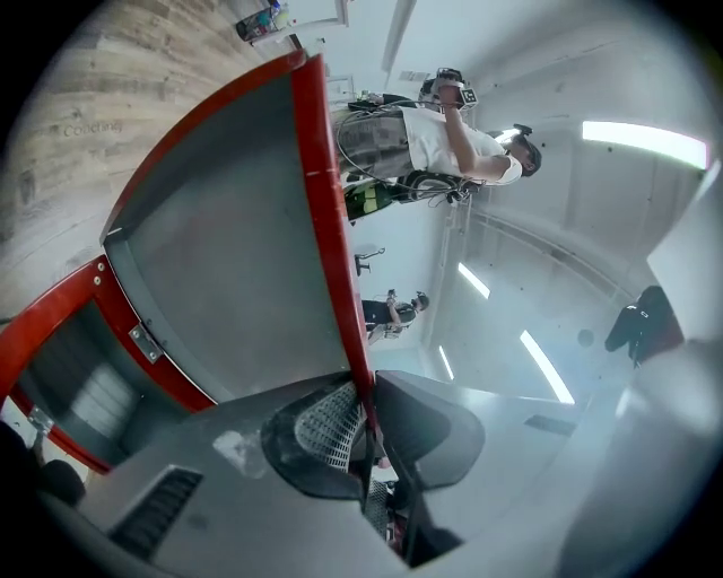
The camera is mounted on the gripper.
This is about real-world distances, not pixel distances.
The straight-line distance between point (471,371) and point (446,256) is 3.59 m.
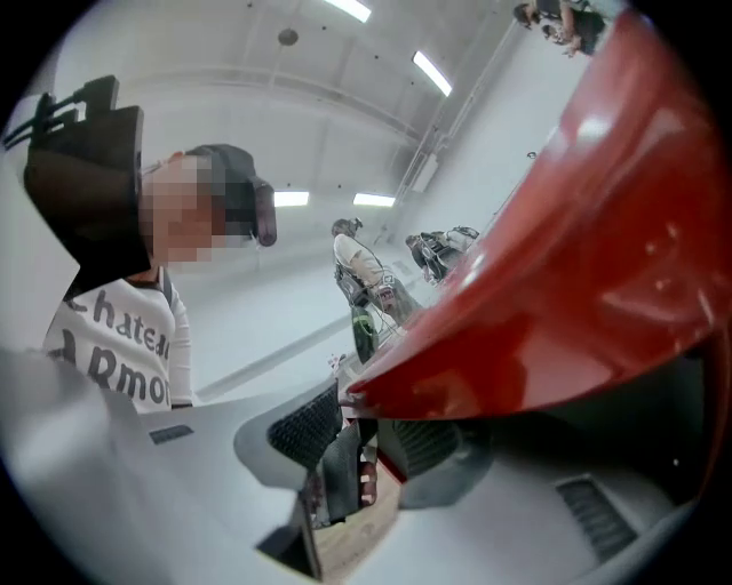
The straight-line distance between point (312,328) and point (245,318) is 1.08 m.
